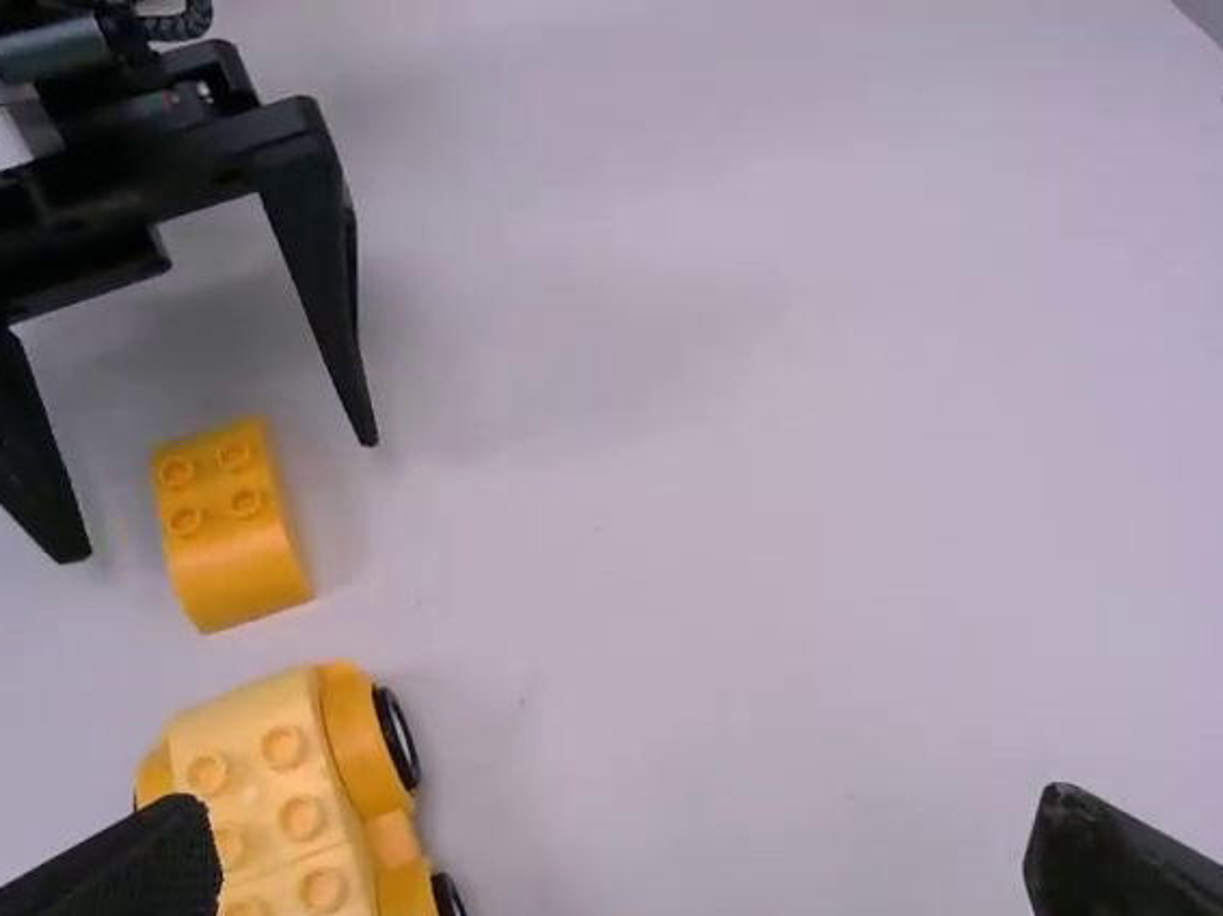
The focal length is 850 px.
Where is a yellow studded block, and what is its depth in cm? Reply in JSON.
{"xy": [234, 560], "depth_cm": 22.8}
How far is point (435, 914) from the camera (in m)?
0.180
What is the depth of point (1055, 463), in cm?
27.2
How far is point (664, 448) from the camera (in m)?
0.269
